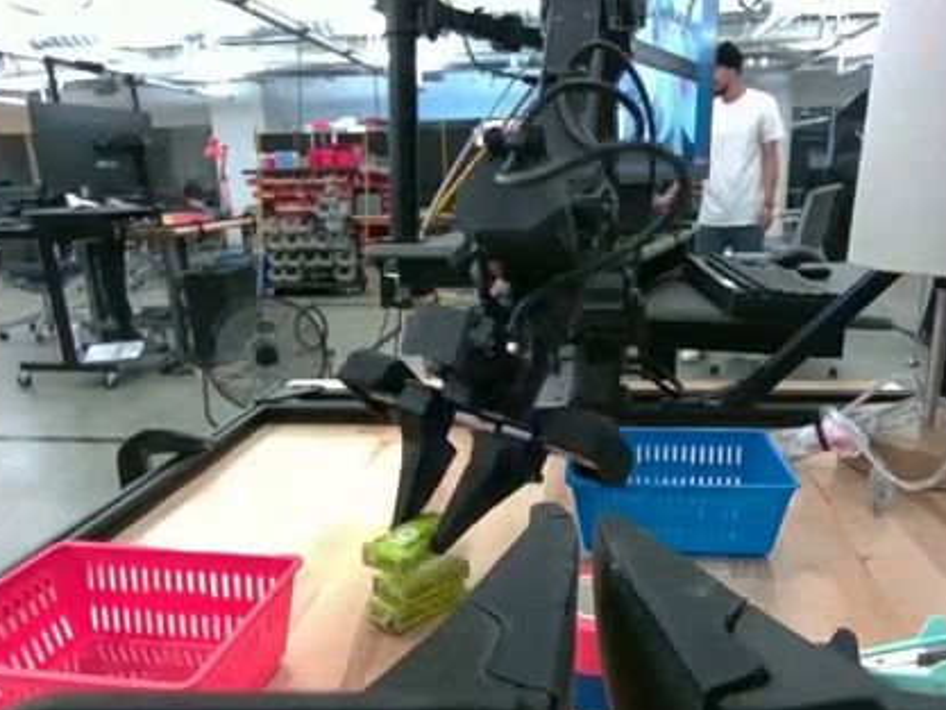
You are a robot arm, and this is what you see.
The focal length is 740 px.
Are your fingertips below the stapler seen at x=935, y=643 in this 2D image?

no

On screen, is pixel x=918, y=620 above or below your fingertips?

below

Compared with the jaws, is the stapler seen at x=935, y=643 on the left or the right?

right

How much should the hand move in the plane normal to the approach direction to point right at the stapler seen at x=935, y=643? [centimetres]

right by 20.9 cm; down by 18.9 cm

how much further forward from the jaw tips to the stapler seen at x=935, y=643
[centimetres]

22.2 cm

